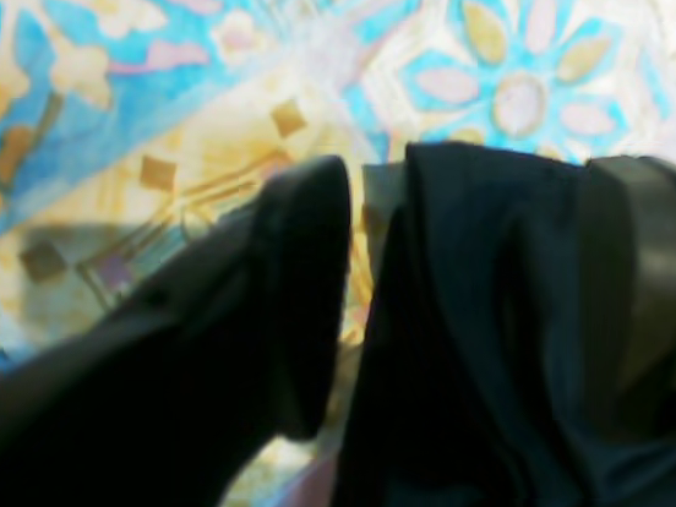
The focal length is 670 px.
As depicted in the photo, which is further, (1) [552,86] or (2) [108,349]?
(1) [552,86]

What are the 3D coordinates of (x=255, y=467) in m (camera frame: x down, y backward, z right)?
(0.052, -0.171, -0.019)

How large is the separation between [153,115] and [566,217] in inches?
3.96

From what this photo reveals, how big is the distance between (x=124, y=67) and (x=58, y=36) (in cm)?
1.5

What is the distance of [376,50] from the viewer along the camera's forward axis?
16.8 centimetres

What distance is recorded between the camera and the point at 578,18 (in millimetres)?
168

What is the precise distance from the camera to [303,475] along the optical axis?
0.542 feet

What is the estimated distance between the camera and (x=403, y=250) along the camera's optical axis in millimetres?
153

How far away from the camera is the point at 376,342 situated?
15.7 cm

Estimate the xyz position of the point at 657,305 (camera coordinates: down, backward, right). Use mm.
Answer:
(7, -78, 40)

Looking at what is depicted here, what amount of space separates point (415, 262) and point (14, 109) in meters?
0.098

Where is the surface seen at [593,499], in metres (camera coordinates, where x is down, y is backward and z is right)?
(0.061, -0.155, 0.062)

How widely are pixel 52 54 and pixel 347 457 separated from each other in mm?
115

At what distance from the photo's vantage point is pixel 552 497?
0.506ft

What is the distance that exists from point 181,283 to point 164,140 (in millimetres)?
89

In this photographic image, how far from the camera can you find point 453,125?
6.69 inches

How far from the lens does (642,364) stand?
0.082 m

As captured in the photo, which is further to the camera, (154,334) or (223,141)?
(223,141)

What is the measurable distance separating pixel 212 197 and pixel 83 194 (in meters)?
0.028

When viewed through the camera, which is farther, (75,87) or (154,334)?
(75,87)

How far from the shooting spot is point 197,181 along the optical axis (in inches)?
6.75
